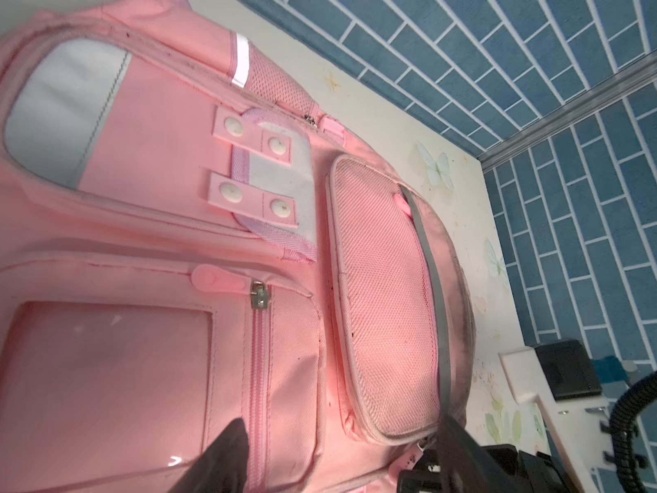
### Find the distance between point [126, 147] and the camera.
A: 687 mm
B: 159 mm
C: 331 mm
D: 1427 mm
B

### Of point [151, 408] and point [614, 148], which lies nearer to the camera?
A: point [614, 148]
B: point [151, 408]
B

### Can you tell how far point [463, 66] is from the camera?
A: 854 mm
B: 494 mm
B

